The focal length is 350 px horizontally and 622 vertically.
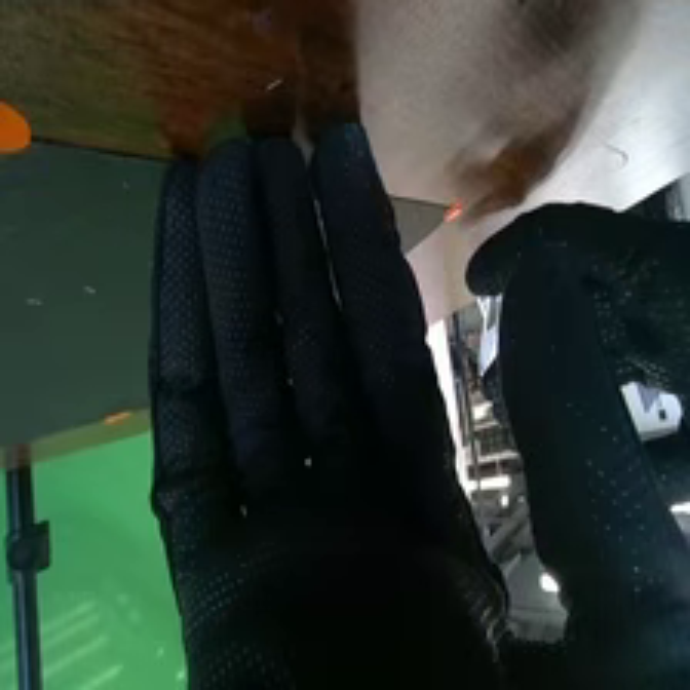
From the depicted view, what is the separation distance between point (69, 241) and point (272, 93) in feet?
0.30

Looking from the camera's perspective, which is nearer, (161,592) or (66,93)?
(66,93)

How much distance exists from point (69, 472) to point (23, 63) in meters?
1.29

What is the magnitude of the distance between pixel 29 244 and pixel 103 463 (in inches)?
48.63

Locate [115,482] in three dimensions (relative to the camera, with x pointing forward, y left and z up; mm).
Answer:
(1140, 769, -259)

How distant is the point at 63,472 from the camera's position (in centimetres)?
106.2

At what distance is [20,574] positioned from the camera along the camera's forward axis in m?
0.38

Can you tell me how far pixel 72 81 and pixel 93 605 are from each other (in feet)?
4.36

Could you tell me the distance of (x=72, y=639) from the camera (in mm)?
1043

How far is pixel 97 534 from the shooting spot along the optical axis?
1097mm

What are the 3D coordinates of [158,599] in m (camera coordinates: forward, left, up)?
(1.187, 0.652, -0.496)

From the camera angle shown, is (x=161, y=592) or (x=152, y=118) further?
(x=161, y=592)

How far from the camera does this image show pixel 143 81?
9.3 cm

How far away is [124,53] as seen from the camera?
0.09m

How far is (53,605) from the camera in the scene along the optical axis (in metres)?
1.02

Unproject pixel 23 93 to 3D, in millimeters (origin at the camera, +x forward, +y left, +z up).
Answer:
(86, 80, 35)

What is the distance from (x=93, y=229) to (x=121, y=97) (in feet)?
0.17

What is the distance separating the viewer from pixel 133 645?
3.725 feet

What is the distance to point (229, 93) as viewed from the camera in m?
0.10

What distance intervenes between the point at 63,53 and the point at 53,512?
130.2cm
